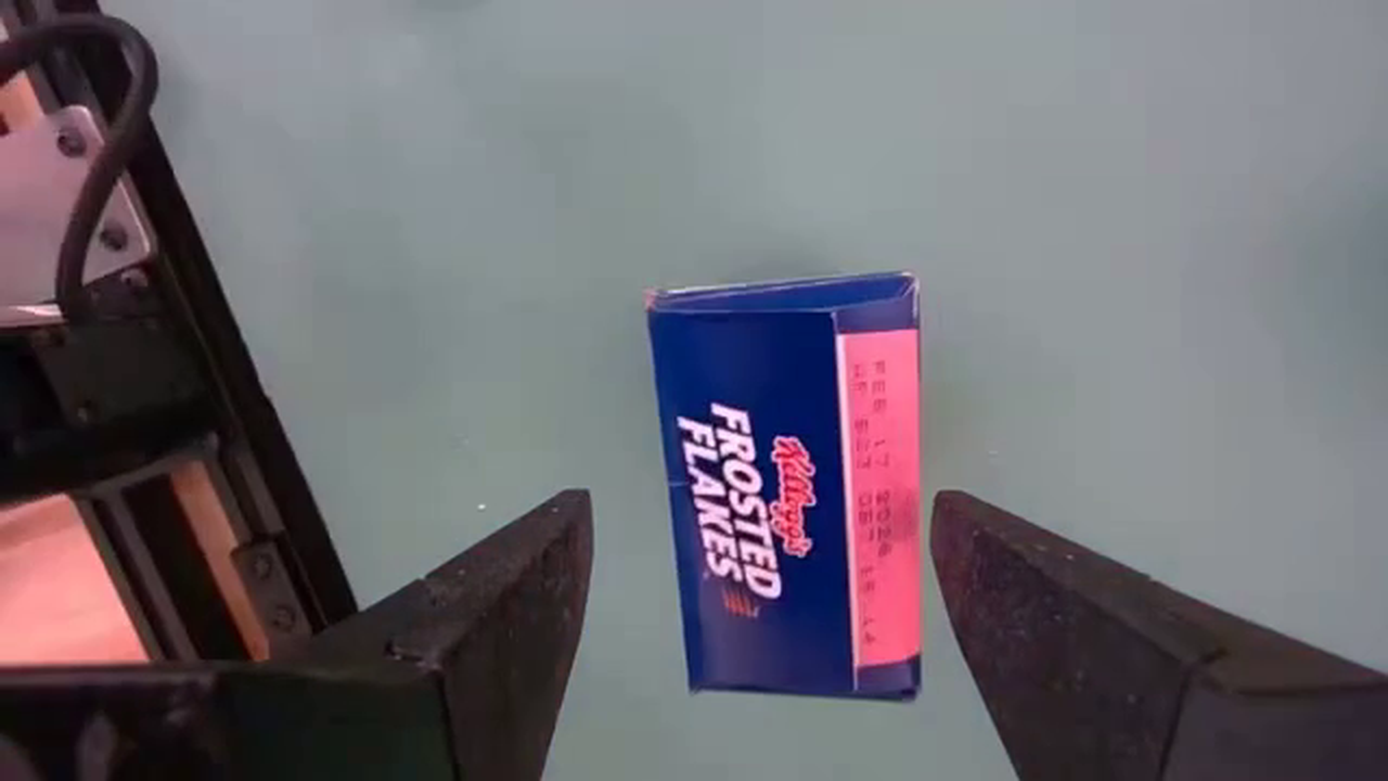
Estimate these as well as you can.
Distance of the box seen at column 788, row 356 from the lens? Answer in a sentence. It's roughly 10.6 cm from the lens.
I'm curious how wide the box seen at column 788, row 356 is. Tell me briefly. Looks like 3.9 cm.
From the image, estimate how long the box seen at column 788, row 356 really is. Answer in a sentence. It measures roughly 6.7 cm.
